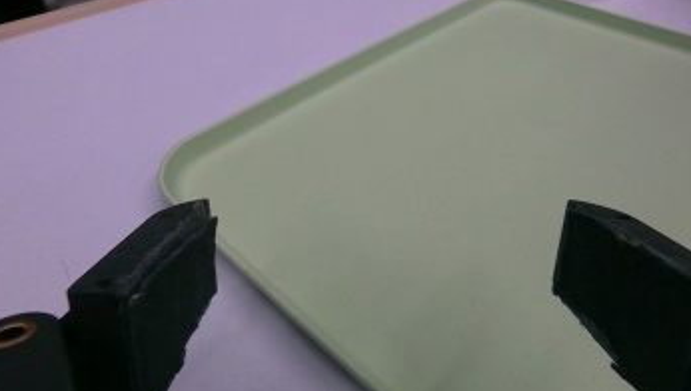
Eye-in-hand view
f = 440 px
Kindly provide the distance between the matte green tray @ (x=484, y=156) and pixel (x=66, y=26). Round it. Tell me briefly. Just about 0.35m.
